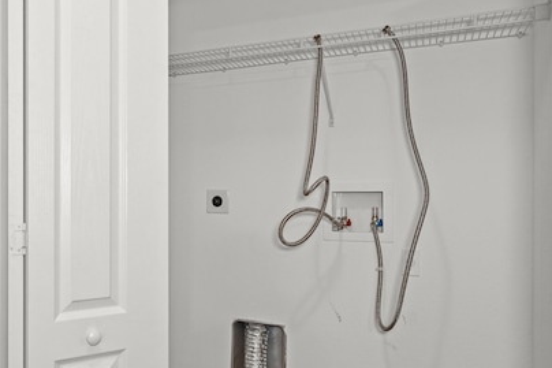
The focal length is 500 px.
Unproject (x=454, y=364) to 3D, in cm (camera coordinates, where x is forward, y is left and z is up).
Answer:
(218, -74, -76)

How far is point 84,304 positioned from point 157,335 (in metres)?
0.26

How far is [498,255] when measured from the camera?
215 centimetres

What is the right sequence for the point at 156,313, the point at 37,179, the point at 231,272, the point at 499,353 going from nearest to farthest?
the point at 37,179 < the point at 156,313 < the point at 499,353 < the point at 231,272

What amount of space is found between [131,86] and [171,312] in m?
1.60

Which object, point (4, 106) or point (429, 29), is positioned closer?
point (4, 106)

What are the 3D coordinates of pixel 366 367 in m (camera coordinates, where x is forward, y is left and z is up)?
(2.28, -0.40, -0.82)

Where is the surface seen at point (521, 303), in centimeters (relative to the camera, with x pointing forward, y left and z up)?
(211, -97, -48)

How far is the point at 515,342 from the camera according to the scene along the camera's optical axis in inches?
83.1

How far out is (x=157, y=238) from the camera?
4.68 ft

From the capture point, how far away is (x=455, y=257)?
2196 millimetres

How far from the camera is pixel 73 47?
48.7 inches

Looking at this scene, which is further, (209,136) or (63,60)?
(209,136)

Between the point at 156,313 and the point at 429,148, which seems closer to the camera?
the point at 156,313

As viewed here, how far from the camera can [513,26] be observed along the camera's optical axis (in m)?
2.09

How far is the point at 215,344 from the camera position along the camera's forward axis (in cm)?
253

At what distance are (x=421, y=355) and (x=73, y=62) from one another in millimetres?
1831

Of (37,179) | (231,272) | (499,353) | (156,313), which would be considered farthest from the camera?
(231,272)

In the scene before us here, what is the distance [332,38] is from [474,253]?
111cm

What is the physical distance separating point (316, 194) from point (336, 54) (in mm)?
654

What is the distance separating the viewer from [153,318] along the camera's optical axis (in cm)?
140

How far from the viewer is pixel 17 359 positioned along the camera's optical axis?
1.12 m

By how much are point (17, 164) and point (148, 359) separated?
65cm
